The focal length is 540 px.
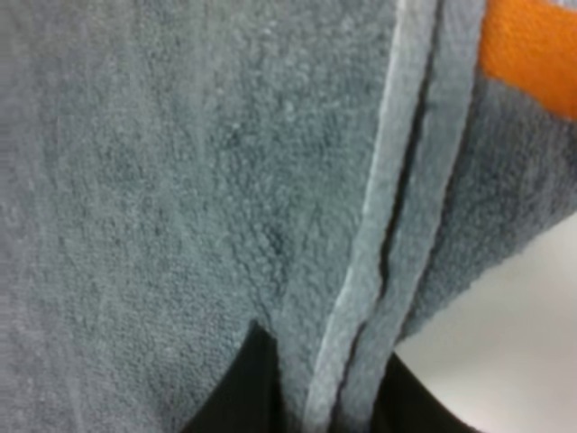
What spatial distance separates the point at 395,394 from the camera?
0.086m

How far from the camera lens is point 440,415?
0.265 feet

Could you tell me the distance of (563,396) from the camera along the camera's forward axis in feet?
0.823

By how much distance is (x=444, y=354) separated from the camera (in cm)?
23.9
